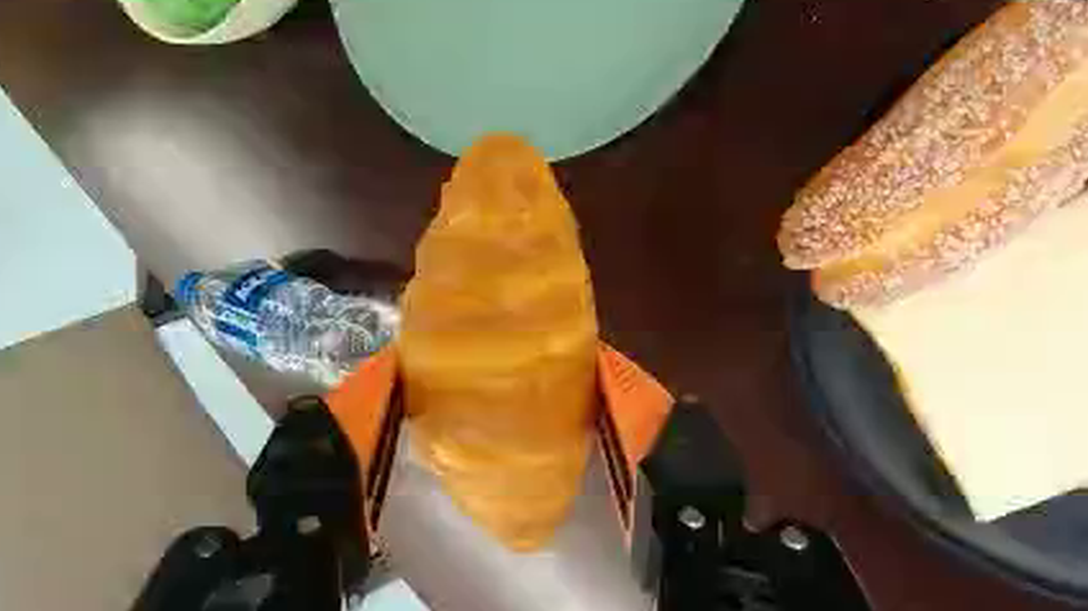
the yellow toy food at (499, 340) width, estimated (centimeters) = 5.4
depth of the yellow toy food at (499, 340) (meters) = 0.162
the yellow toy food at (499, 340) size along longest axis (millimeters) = 117
